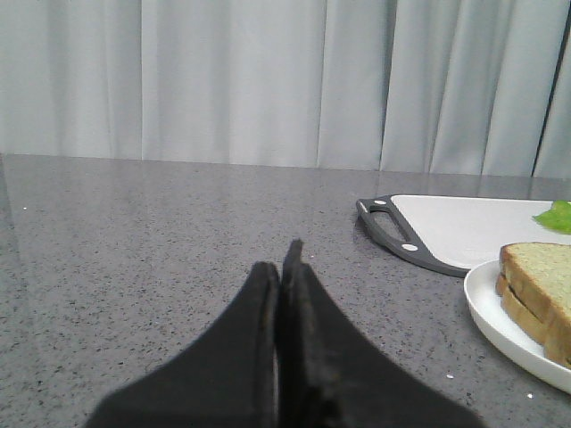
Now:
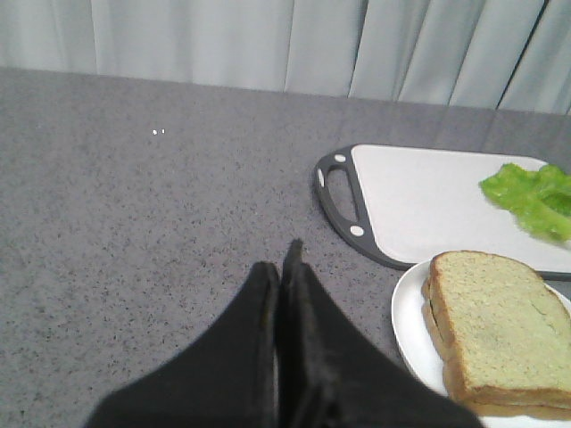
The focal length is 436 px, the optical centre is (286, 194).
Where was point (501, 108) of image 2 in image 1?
[537, 176]
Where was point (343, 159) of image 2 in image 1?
[384, 203]
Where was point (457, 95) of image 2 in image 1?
[488, 167]
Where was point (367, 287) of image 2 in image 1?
[431, 290]
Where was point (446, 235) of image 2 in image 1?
hidden
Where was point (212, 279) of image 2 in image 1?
hidden
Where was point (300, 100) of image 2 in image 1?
[332, 172]
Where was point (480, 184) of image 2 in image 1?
[534, 218]
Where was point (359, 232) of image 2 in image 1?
[413, 248]
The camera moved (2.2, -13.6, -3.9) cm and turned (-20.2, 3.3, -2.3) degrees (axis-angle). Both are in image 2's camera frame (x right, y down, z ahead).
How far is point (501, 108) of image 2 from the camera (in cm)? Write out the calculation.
Match in image 1: (537, 176)
Lens distortion: small
Corrected for the turn = (537, 176) rotated by (20.2, -3.3, 2.3) degrees = (526, 27)
Shift in y = 27 - 108 = -81 px
Pixels from centre = 27 - 194 = -167 px
Depth = (focal length × move down - pixels from centre × move ahead) / shift = (436 × (-13.6) - (-167) × (-3.9)) / (-81) = (-5929.6 - 651.3) / (-81) = -6580.9 / (-81) = 81.2 cm
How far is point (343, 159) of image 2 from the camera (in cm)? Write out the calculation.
Match in image 1: (384, 203)
Lens distortion: small
Corrected for the turn = (384, 203) rotated by (20.2, -3.3, 2.3) degrees = (365, 48)
Shift in y = 48 - 159 = -111 px
Pixels from centre = 48 - 194 = -146 px
Depth = (focal length × move down - pixels from centre × move ahead) / shift = (436 × (-13.6) - (-146) × (-3.9)) / (-111) = (-5929.6 - 569.4) / (-111) = -6499 / (-111) = 58.5 cm
